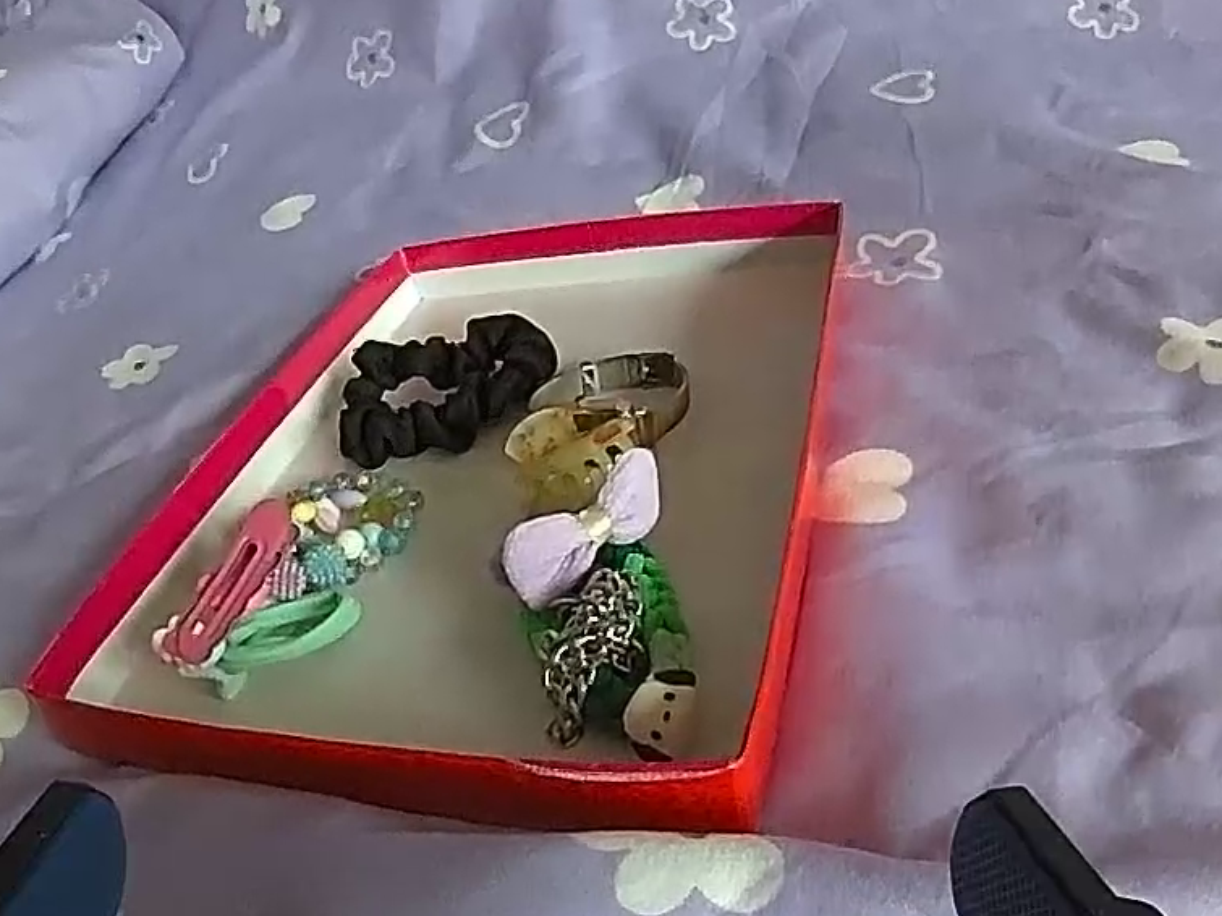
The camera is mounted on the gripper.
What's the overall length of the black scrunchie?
0.084 metres.
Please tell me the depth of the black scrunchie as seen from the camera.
0.381 metres.
